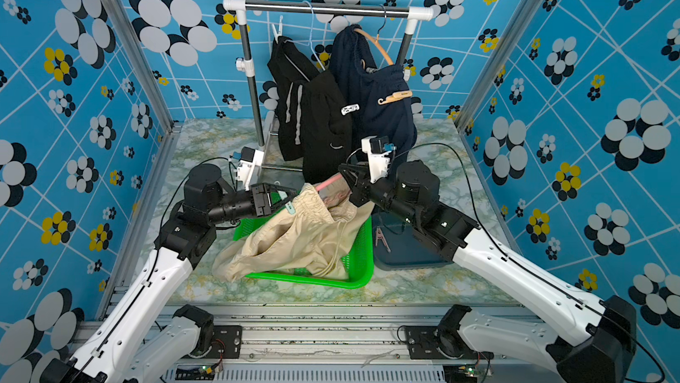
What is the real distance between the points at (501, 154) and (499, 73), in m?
0.276
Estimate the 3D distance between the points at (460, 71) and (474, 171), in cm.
35.8
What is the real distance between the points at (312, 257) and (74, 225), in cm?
60.9
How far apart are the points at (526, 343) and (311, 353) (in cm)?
44.9
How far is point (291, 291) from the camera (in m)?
0.836
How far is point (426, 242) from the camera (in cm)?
53.2
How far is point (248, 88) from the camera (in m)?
0.889
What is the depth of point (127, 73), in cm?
99.3
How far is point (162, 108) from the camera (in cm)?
118.2
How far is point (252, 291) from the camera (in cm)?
83.6
